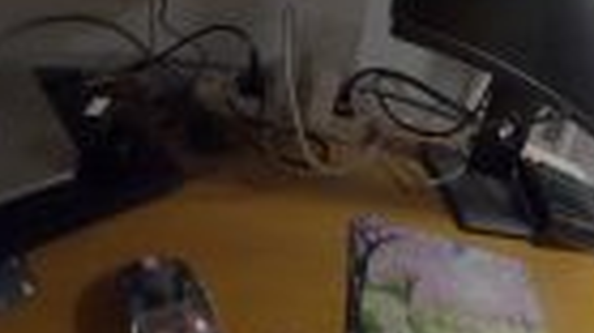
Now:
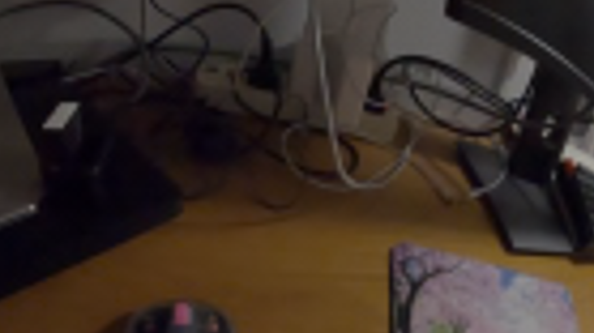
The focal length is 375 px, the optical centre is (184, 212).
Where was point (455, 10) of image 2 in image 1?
[399, 31]
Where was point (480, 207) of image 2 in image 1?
[438, 194]
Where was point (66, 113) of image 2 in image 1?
[100, 105]
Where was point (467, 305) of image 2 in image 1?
[419, 264]
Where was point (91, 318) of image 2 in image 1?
[115, 258]
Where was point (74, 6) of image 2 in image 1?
[93, 22]
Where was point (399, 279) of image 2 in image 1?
[357, 241]
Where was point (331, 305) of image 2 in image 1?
[300, 255]
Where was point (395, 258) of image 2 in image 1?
[354, 226]
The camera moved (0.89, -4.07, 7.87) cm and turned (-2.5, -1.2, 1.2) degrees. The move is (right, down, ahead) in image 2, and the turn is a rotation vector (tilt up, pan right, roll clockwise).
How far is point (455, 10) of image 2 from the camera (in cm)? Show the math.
Same point in image 1: (399, 31)
Lens distortion: too large to triangulate
Depth ≈ 16.5 cm
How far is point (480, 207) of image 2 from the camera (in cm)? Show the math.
Same point in image 1: (438, 194)
Lens distortion: too large to triangulate
Depth ≈ 31.1 cm
